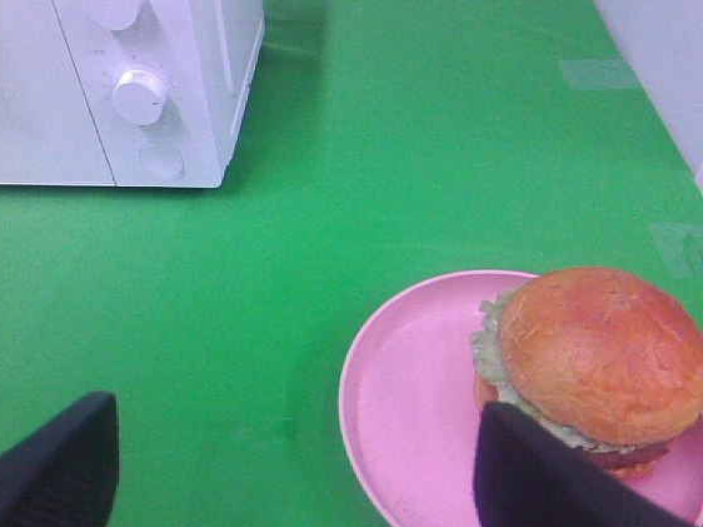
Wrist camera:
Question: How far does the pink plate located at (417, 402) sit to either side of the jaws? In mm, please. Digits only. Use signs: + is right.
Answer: 75

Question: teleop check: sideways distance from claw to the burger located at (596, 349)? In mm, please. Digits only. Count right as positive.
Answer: 137

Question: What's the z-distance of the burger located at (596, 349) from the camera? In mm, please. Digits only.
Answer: 290

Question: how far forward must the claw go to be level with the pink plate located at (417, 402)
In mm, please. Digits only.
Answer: 234

